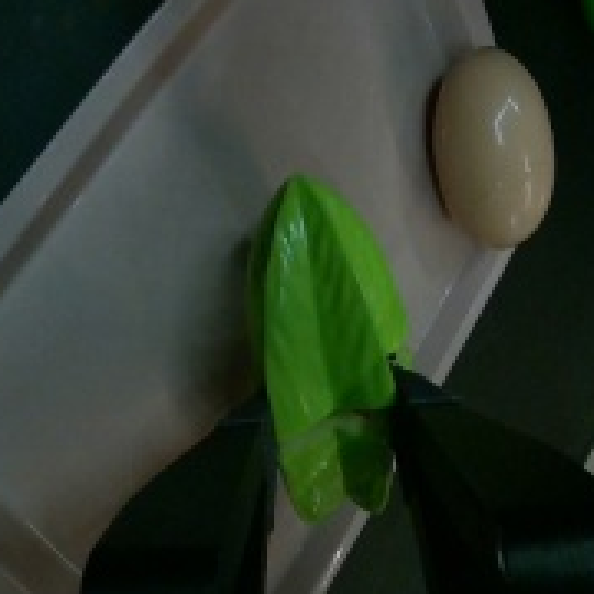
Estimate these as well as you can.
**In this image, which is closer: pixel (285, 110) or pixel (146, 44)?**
pixel (146, 44)

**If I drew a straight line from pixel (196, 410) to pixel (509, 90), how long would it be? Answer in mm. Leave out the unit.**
136

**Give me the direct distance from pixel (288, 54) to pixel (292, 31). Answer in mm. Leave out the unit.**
5

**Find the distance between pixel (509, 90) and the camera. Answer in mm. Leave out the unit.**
181

